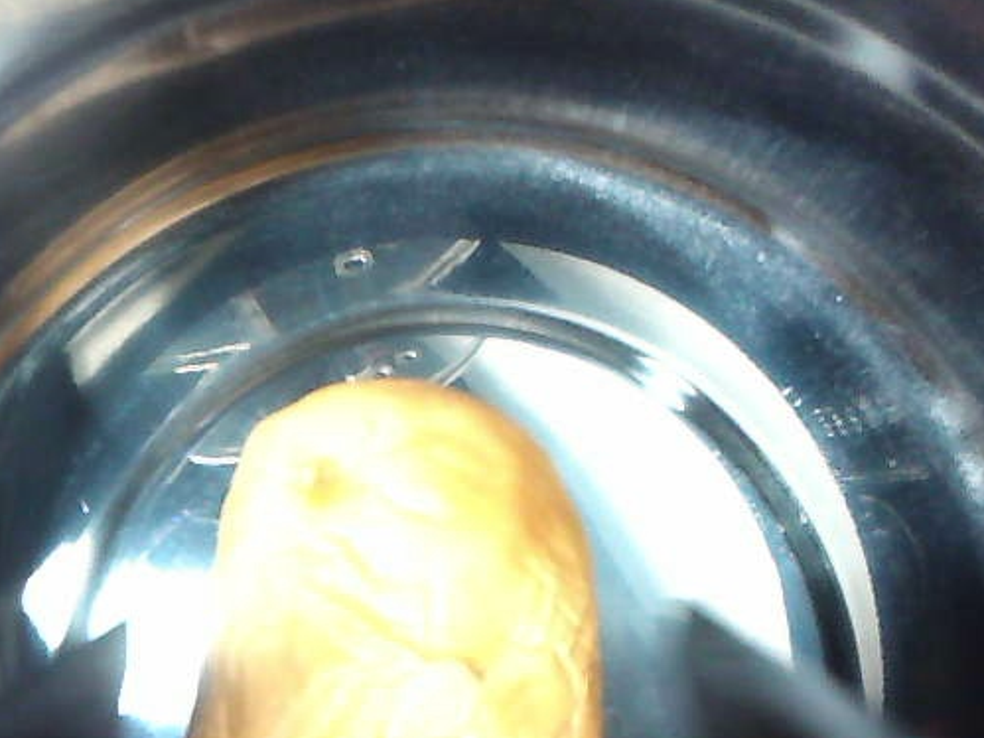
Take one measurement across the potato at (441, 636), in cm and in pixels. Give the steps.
True size ~ 4.2 cm
Edges: (219, 636), (596, 636)
Size in pixels = 596 - 219 = 377 px
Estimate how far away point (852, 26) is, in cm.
9.7
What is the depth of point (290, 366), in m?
0.16
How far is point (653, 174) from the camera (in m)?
0.13
